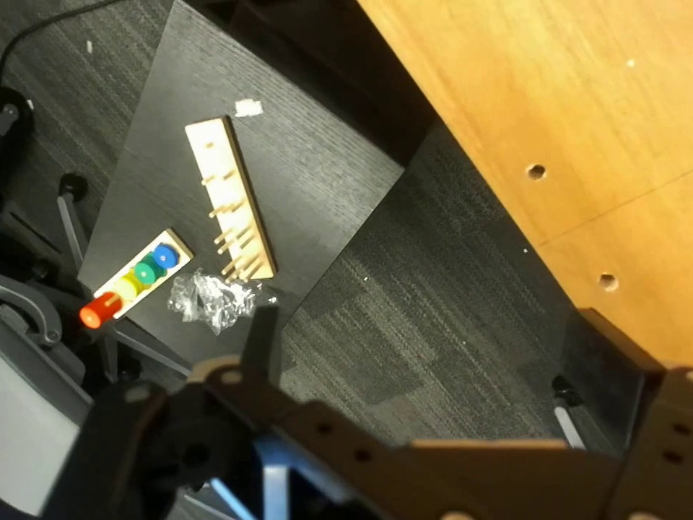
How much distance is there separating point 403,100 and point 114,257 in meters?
0.48

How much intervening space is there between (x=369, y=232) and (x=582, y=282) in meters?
0.88

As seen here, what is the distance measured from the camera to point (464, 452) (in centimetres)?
9.6

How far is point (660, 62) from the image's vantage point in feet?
0.85

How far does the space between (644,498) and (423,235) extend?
1099 millimetres

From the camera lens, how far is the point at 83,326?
1324mm

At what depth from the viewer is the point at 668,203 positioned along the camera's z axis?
288mm

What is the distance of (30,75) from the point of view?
125.8cm

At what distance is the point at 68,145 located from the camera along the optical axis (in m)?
1.33

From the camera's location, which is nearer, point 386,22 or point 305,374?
point 386,22

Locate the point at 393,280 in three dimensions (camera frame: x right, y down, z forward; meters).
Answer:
(0.109, 0.048, 1.240)

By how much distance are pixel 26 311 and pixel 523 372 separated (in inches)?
43.00

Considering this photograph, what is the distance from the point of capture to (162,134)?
25.92 inches

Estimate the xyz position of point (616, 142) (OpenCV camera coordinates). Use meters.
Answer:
(0.139, -0.061, 0.282)

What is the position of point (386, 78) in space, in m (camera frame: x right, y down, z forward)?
(0.050, -0.232, 0.681)

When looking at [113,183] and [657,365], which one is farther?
[113,183]

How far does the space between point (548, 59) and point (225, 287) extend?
539 mm

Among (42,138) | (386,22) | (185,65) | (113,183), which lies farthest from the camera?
(42,138)

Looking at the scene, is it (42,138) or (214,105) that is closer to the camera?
(214,105)

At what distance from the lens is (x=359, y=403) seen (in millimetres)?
1465

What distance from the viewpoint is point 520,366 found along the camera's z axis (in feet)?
4.09

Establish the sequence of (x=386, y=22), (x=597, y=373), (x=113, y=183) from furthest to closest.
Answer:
(x=113, y=183) → (x=386, y=22) → (x=597, y=373)
